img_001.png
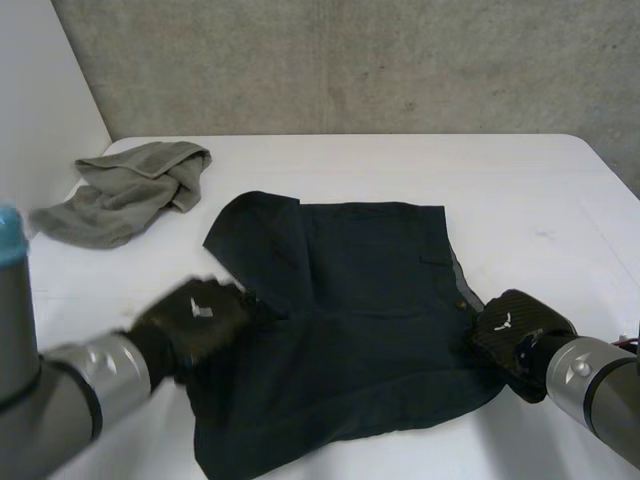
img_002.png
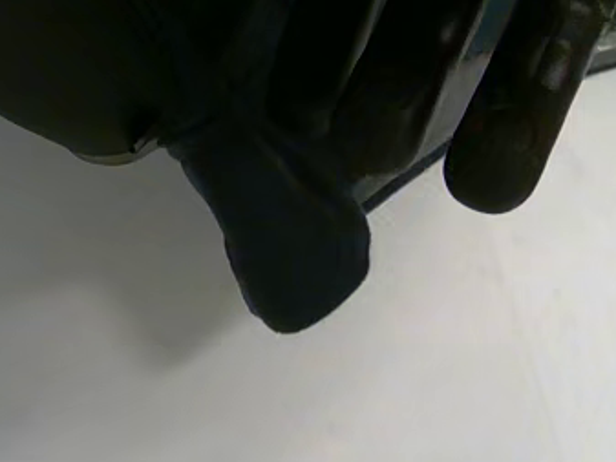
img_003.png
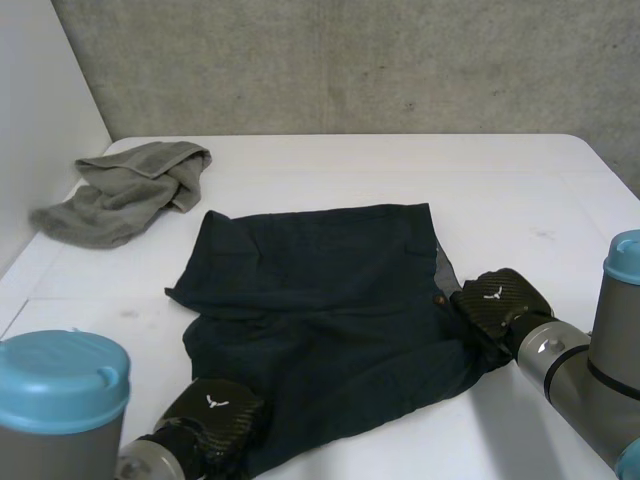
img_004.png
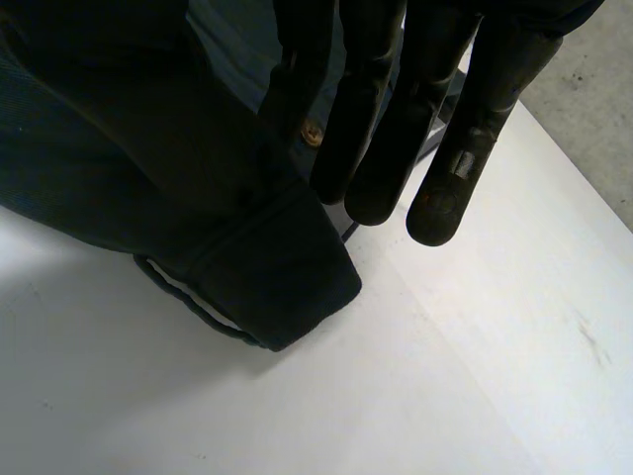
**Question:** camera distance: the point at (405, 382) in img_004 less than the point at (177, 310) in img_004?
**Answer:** No

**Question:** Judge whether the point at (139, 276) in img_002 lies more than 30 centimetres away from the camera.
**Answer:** No

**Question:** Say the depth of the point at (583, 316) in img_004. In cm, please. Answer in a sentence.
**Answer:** The point at (583, 316) in img_004 appears at a camera distance of 33.2 centimetres.

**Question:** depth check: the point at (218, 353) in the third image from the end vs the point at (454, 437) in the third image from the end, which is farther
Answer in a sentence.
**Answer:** Measured from the camera, the farther of the point at (218, 353) in the third image from the end and the point at (454, 437) in the third image from the end is the point at (454, 437) in the third image from the end.

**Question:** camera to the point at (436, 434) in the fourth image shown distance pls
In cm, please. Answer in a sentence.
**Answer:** Along the camera's viewing axis, the point at (436, 434) in the fourth image shown is 18.1 centimetres out.

